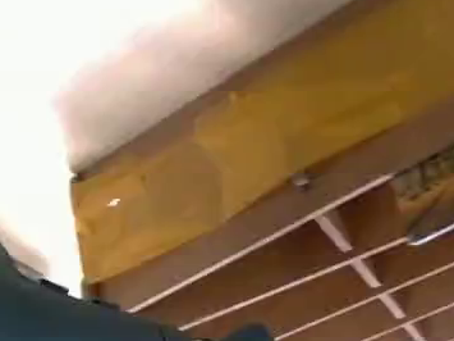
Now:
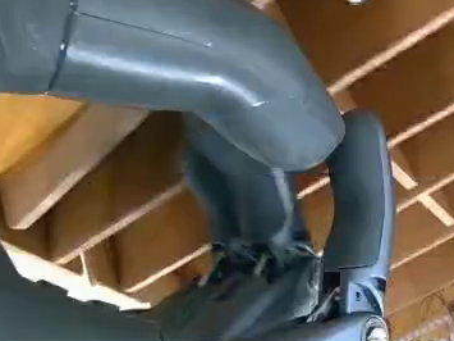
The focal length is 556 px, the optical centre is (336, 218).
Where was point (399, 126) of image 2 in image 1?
[404, 278]
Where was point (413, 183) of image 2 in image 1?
[403, 315]
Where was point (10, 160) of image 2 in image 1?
[116, 269]
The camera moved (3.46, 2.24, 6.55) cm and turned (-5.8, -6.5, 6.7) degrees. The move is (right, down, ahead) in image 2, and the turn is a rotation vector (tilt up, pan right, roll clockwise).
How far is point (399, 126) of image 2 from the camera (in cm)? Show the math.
Match in image 1: (404, 278)
Lens distortion: small
Corrected for the turn = (404, 278) rotated by (5.8, 6.5, -6.7) degrees = (472, 210)
Shift in y = 210 - 126 = 84 px
Pixels from centre = 210 - 218 = -8 px
Depth = (focal length * move down - pixels from centre * move ahead) / shift = (556 * 2.24 - (-8) * 6.55) / 84 = (1245.44 - (-52.4)) / 84 = 1297.84 / 84 = 15.5 cm
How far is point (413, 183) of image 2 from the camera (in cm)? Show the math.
Match in image 1: (403, 315)
Lens distortion: small
Corrected for the turn = (403, 315) rotated by (5.8, 6.5, -6.7) degrees = (475, 247)
Shift in y = 247 - 183 = 64 px
Pixels from centre = 247 - 218 = 29 px
Depth = (focal length * move down - pixels from centre * move ahead) / shift = (556 * 2.24 - 29 * 6.55) / 64 = (1245.44 - 189.95) / 64 = 1055.49 / 64 = 16.5 cm
